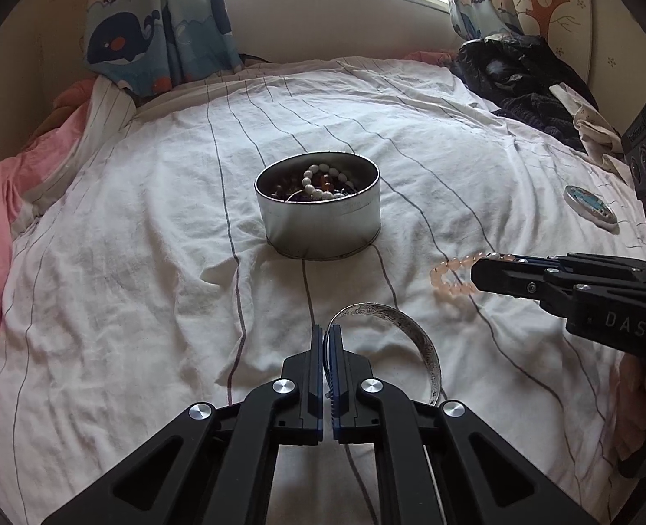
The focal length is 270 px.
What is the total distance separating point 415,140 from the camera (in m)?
0.328

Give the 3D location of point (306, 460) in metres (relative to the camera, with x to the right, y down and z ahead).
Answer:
(-0.007, 0.087, 0.095)

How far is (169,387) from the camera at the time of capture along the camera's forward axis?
0.114 meters

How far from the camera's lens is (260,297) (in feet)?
0.532

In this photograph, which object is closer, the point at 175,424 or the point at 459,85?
the point at 175,424

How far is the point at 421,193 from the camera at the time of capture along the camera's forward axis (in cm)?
23.4

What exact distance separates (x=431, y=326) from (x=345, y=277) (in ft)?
0.216

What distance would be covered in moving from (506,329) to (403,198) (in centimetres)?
14.4

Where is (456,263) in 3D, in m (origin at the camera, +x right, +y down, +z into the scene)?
(0.097, 0.000, 0.178)

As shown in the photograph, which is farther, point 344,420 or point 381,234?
point 381,234

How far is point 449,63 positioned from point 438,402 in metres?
1.279

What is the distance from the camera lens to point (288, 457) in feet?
0.311

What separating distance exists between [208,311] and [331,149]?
0.254 m

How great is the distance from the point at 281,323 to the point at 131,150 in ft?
1.714

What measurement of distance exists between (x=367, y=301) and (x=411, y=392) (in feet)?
0.208

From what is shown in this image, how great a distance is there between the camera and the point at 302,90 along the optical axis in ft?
1.949

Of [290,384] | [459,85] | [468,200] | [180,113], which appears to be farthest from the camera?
[459,85]

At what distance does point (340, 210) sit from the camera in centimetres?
17.1

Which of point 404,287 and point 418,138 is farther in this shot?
point 418,138

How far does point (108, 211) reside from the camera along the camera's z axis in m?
0.225

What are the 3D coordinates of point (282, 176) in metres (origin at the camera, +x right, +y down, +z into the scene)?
(-0.036, -0.076, 0.227)

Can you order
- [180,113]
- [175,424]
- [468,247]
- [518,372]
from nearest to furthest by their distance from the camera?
[175,424], [518,372], [468,247], [180,113]

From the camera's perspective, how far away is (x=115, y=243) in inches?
7.28
